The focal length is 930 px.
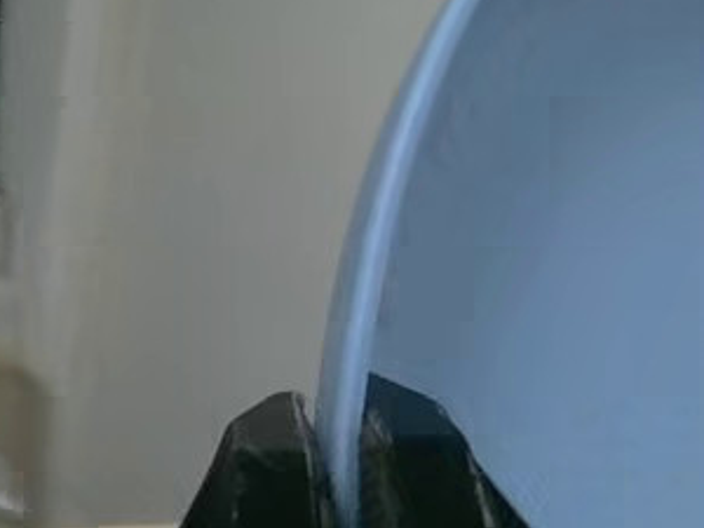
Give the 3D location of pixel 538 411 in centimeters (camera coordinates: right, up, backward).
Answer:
(2.4, -1.9, -12.1)

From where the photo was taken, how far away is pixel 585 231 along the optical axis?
0.420 ft

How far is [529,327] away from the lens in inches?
4.79

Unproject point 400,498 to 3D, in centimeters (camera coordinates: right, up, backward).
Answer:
(0.4, -1.8, -7.1)

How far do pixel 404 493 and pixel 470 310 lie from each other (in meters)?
0.047

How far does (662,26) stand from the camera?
136 mm

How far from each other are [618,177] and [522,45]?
0.025m

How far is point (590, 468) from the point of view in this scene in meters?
0.126

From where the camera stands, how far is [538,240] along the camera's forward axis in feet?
0.405

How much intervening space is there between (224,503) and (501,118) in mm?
67

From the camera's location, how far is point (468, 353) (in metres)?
0.116

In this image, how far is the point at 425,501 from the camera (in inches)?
2.80

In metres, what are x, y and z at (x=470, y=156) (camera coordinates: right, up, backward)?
(0.014, 0.013, -0.116)

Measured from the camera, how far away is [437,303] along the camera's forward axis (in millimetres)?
112

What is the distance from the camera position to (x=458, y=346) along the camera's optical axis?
115mm
